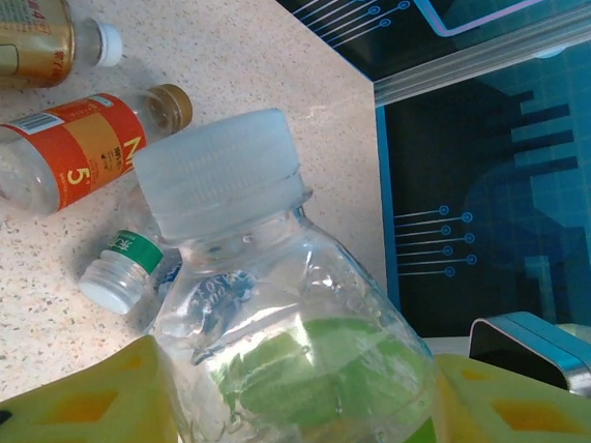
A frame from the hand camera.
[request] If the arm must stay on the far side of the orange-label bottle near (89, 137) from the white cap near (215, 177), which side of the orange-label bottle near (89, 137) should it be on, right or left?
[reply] left
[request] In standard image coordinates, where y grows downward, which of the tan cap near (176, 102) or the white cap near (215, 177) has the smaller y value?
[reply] the tan cap
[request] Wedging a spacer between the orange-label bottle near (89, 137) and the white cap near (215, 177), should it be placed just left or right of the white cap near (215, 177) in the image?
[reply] left
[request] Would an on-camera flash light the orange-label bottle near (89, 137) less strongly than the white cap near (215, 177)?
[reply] yes
